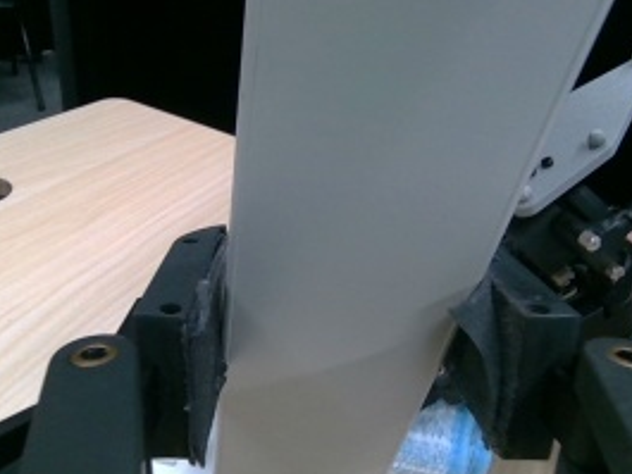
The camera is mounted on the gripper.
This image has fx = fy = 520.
(1) Guess how far the spot at (168, 472) is from the lens. [cm]
Solution: The spot at (168, 472) appears at a camera distance of 24.2 centimeters.
(2) how far away is the spot at (268, 410) from the camera in this shot
[cm]
Solution: In this image, the depth of the spot at (268, 410) is roughly 10.8 centimeters.
(3) Estimate the depth separation of the spot at (46, 129) relative to the spot at (466, 310). [cm]
Solution: The spot at (46, 129) is more remote from the camera than the spot at (466, 310) by 45.2 centimeters.
(4) Depth check: is the spot at (211, 144) in front of the spot at (554, 22) from the camera's point of view? True or false?
Solution: false
(5) So how far away from us is the spot at (392, 36) in this picture (cm)?
Solution: Relative to the camera, the spot at (392, 36) sits at a depth of 6.6 centimeters.
(6) Let me check the distance from the spot at (554, 22) to the spot at (392, 36). [cm]
Solution: The real-world distance between the spot at (554, 22) and the spot at (392, 36) is approximately 1.9 centimeters.
